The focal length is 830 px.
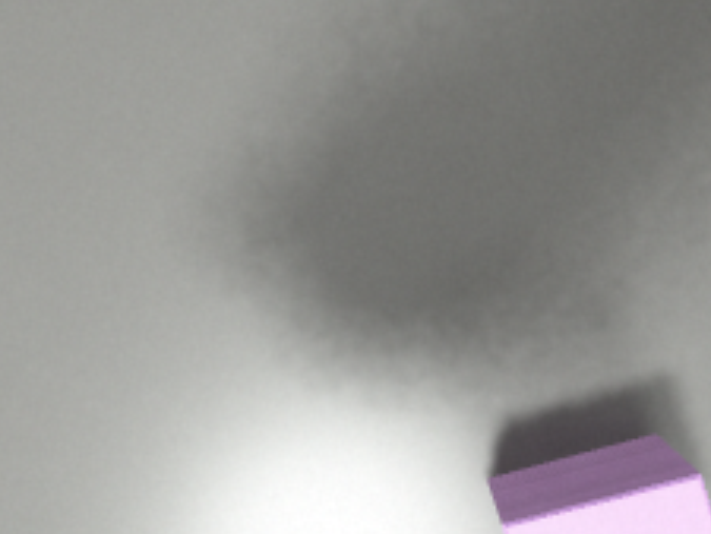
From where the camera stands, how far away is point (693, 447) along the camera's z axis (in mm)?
220

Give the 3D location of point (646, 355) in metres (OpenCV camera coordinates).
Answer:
(0.071, 0.023, 0.219)

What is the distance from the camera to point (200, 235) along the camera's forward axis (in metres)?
0.221

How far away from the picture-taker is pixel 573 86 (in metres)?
0.214

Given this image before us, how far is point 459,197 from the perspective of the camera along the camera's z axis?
0.217m

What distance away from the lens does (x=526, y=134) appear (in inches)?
8.49

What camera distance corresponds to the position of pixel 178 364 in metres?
0.224

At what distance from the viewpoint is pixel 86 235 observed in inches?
8.74

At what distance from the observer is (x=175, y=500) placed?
0.227 m

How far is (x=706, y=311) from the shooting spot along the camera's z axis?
0.217 metres
